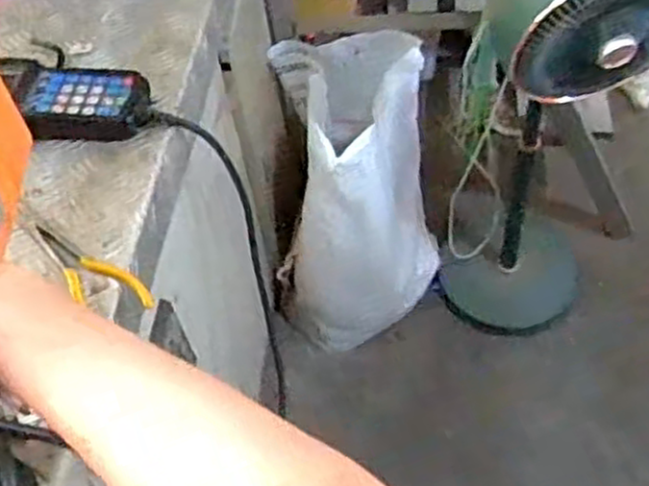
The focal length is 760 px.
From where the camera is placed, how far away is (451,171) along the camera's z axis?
5.026ft

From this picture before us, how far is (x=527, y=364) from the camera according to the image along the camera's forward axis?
58.70 inches

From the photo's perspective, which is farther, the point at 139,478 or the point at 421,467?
the point at 421,467

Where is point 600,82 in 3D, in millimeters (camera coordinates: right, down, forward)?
(367, -214, 974)

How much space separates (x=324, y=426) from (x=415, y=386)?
0.203 meters

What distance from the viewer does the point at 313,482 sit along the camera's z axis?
0.368 metres

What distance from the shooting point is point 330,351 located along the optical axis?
1.548 m

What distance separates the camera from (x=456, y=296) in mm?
1570

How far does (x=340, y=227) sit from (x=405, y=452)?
0.518 meters

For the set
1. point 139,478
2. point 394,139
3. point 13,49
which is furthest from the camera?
point 394,139

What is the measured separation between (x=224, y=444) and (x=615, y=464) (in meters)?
1.214

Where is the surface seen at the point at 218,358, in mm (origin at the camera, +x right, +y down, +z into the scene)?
(-153, 168, 1130)

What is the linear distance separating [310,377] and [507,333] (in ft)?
1.340

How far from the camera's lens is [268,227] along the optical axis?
1412mm

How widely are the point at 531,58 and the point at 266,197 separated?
0.591 m

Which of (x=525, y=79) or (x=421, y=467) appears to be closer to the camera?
(x=525, y=79)

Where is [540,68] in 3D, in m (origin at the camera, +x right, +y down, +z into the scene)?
(0.286, -0.231, 0.973)

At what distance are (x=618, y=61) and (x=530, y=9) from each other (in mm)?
137

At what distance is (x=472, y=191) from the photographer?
60.76 inches

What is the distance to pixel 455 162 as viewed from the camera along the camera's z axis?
58.96 inches

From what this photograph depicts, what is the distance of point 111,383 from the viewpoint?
370 millimetres

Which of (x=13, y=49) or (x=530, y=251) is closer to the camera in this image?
(x=13, y=49)

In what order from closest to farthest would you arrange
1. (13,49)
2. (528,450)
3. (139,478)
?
(139,478) < (13,49) < (528,450)
